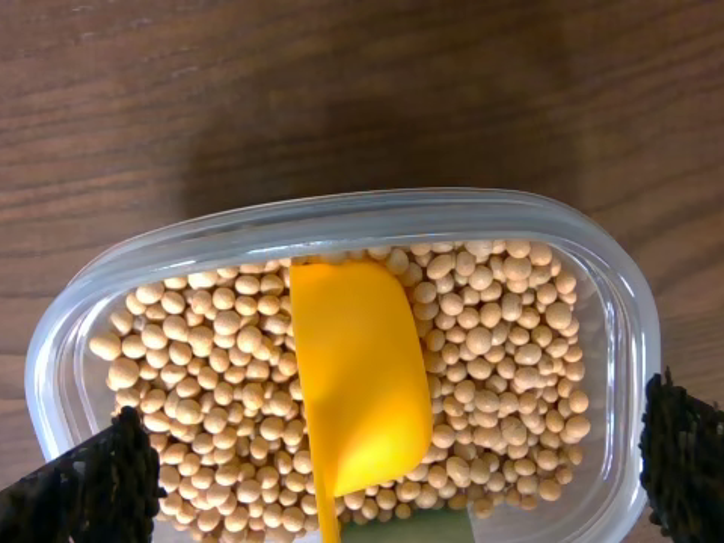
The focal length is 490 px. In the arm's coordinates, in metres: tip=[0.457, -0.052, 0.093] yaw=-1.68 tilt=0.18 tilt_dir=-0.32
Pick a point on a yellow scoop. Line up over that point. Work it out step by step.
Yellow scoop: pixel (358, 344)
Where the gripper would land: (376, 372)
Gap right in the image ≈ -0.005 m
Gap up in the image ≈ 0.007 m
Image right, in the arm's axes = (cos(yaw), sin(yaw)) = (cos(-1.68), sin(-1.68)) = (-0.109, -0.994)
Image up, in the arm's axes = (-sin(yaw), cos(yaw)) = (0.994, -0.109)
Move = gap right × image right + gap up × image up = -0.005 × (-0.109, -0.994) + 0.007 × (0.994, -0.109) = (0.008, 0.004) m
New position = tip + move = (0.457, -0.052) + (0.008, 0.004) = (0.465, -0.048) m
Distance to move = √(0.008² + 0.004²) = 0.009 m
Already lined up (within 0.02 m)? 0.009 < 0.02, so yes
